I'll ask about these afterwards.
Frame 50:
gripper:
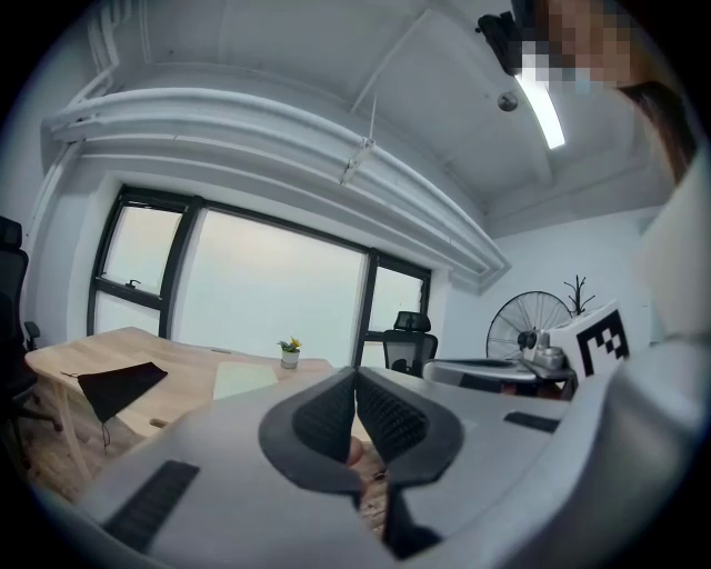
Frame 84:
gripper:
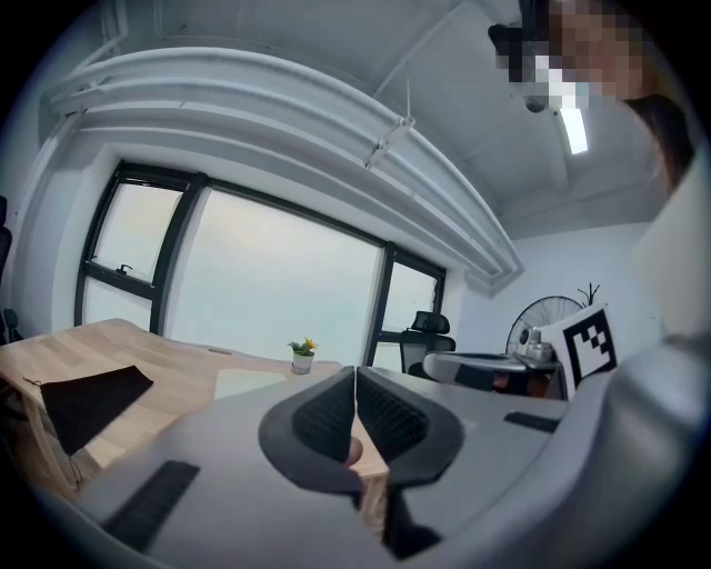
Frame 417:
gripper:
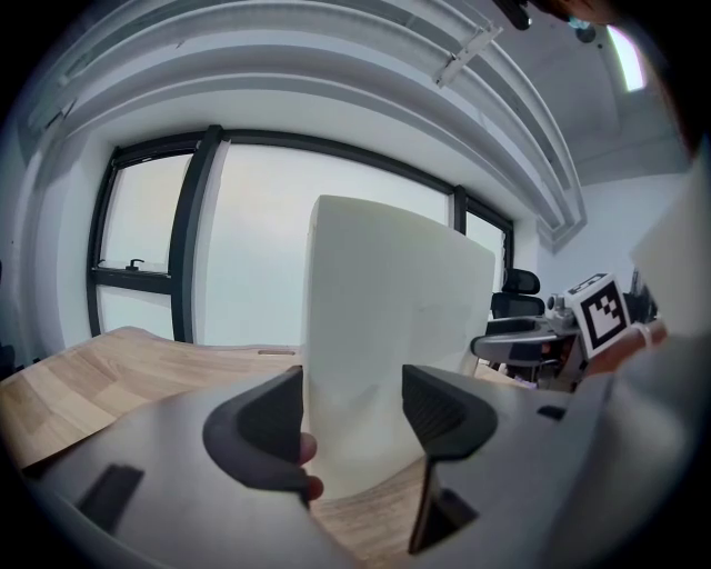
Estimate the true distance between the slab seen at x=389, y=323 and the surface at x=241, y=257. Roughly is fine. around 0.9 m
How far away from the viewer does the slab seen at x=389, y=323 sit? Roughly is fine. around 0.1 m
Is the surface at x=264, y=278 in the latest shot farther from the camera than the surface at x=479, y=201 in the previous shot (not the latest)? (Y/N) N
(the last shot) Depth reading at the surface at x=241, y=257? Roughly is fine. around 0.8 m
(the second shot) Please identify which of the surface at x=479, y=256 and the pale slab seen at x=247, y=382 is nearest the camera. the pale slab seen at x=247, y=382
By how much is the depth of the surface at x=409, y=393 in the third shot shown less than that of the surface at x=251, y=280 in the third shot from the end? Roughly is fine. 1.2 m
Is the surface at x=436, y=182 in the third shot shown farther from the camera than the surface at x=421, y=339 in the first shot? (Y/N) N
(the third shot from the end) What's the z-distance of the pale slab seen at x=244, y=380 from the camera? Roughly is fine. around 0.5 m
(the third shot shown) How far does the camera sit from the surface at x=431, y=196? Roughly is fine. around 1.1 m
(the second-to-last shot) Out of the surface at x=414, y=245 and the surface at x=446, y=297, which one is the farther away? the surface at x=446, y=297
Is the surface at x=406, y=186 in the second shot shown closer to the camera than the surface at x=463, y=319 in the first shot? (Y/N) Y
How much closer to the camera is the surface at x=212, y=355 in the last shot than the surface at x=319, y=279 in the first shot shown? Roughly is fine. 1.1 m
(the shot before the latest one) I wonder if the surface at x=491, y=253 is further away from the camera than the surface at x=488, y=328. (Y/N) N
